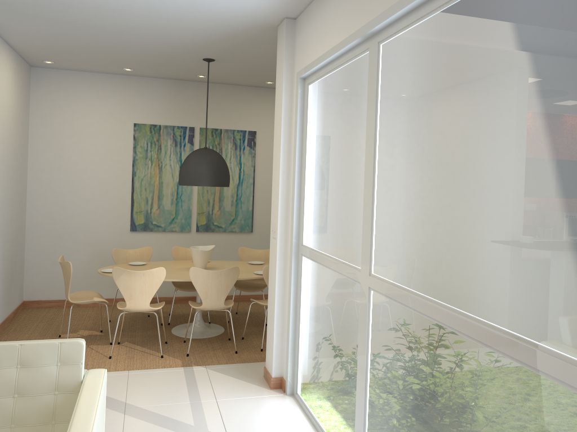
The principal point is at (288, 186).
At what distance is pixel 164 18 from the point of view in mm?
4432

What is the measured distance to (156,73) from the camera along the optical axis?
677cm

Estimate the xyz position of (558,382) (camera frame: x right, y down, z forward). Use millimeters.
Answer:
(834, 608, 1544)

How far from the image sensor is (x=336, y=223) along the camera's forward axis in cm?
340

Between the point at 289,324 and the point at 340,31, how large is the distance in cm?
237

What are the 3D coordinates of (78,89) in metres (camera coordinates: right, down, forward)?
(-2.83, -1.31, 6.72)

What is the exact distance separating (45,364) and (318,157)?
88.2 inches

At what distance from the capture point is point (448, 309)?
6.91 ft

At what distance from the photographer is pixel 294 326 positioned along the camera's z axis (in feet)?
13.7

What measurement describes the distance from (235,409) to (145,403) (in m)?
0.71

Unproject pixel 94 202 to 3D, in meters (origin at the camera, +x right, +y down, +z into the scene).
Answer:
(-2.65, 0.21, 6.80)

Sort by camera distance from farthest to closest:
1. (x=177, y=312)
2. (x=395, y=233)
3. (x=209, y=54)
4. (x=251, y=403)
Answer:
(x=177, y=312) → (x=209, y=54) → (x=251, y=403) → (x=395, y=233)

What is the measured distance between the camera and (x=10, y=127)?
5.70 m

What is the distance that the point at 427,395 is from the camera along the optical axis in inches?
88.5

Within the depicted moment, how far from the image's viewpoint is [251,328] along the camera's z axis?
19.8ft

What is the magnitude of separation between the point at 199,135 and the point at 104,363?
11.3ft

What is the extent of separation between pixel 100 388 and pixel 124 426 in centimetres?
137

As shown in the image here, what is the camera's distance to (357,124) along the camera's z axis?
3.11 m

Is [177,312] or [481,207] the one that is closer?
[481,207]

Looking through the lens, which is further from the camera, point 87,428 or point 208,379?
point 208,379

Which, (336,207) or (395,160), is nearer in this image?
(395,160)

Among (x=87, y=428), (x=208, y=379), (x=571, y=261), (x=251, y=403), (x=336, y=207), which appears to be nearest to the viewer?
(x=571, y=261)

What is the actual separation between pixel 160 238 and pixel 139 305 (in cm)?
220
